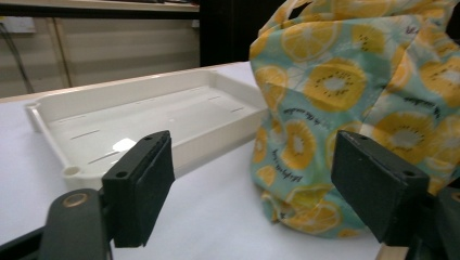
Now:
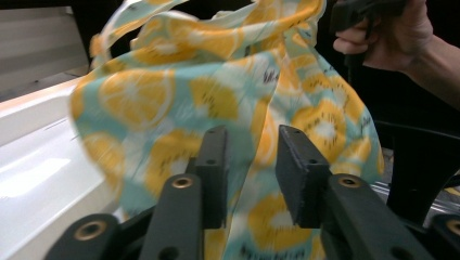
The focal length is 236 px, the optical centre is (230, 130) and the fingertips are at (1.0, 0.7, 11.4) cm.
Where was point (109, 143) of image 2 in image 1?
[277, 70]
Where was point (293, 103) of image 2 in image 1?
[425, 54]
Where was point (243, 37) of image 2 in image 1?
[394, 4]
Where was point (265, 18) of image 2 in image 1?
out of view
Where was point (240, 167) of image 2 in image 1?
[376, 88]
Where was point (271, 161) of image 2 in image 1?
[402, 87]
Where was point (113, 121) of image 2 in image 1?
[284, 56]
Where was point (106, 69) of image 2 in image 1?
[281, 27]
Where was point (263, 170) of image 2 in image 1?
[393, 93]
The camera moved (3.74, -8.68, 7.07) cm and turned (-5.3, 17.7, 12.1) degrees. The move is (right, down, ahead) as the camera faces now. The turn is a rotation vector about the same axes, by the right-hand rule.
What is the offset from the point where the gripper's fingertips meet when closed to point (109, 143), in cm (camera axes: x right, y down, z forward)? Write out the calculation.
Match in image 1: (277, 70)
Lens distortion: small
With the camera's turn undone = (277, 70) rotated by (5.3, -17.7, -12.1) degrees = (188, 45)
Shift in y = 45 - 143 = -98 px
Pixels from centre = 45 - 130 = -85 px
Depth = (focal length · move down - pixels from centre · move ahead) / shift = (236 · (-8.68) - (-85) · 7.07) / (-98) = (-2048.48 - (-600.95)) / (-98) = -1447.53 / (-98) = 14.8 cm
Right of the camera = (x - centre x) · depth / focal length = (109 - 230) · 14.8 / 236 = -7.6 cm
Down from the camera = (y - centre y) · depth / focal length = (143 - 130) · 14.8 / 236 = 0.8 cm
From the fingertips = (right, down, depth) - fingertips = (-7.6, 0.8, 14.8) - (1.0, 0.7, 11.4) = (-8.6, 0.1, 3.4) cm
Between the fingers? no
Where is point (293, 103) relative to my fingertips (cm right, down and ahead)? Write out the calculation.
Match in image 1: (425, 54)
Lens distortion: small
With the camera's turn undone = (425, 54) rotated by (5.3, -17.7, -12.1) degrees = (311, 16)
Shift in y = 16 - 103 = -87 px
Pixels from centre = 16 - 130 = -114 px
Depth = (focal length · move down - pixels from centre · move ahead) / shift = (236 · (-8.68) - (-114) · 7.07) / (-87) = (-2048.48 - (-805.98)) / (-87) = -1242.5 / (-87) = 14.3 cm
Right of the camera = (x - centre x) · depth / focal length = (293 - 230) · 14.3 / 236 = 3.8 cm
Down from the camera = (y - centre y) · depth / focal length = (103 - 130) · 14.3 / 236 = -1.6 cm
From the fingertips = (right, down, depth) - fingertips = (3.8, -1.6, 14.3) - (1.0, 0.7, 11.4) = (2.8, -2.3, 2.9) cm
Between the fingers? no
